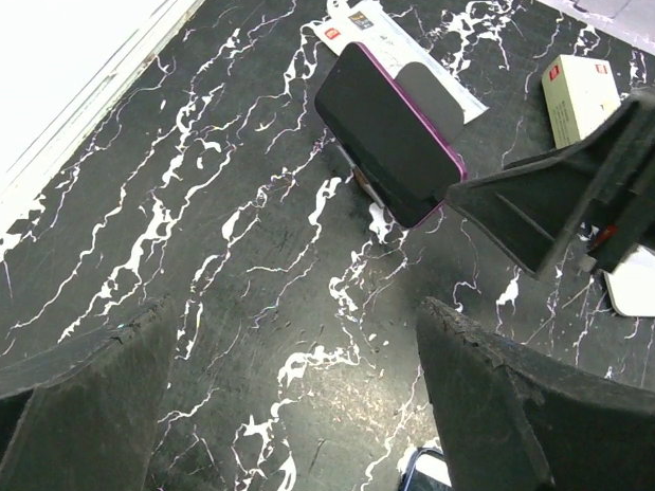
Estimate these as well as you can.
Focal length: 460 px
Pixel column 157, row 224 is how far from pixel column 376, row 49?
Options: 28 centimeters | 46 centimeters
28 centimeters
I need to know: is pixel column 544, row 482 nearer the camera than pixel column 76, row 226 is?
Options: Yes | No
Yes
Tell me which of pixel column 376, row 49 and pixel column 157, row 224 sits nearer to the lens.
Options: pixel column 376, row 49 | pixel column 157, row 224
pixel column 157, row 224
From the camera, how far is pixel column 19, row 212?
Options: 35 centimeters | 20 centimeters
35 centimeters
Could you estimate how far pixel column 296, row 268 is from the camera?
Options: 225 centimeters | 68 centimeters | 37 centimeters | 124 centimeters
37 centimeters
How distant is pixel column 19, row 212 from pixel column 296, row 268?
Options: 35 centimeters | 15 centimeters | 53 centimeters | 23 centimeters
23 centimeters
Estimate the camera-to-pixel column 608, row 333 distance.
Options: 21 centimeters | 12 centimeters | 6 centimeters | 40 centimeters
40 centimeters
